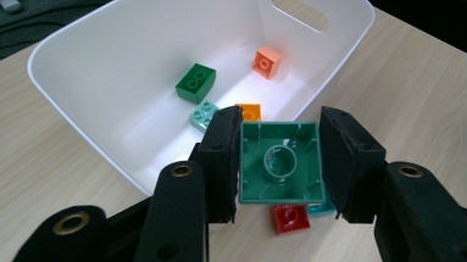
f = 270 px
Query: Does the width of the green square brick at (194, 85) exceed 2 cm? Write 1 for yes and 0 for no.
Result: 1
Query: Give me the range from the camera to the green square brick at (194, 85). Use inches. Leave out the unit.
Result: 13.4
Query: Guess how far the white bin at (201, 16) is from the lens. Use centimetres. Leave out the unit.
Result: 31.5
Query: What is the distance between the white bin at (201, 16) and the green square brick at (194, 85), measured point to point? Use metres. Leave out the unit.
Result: 0.085
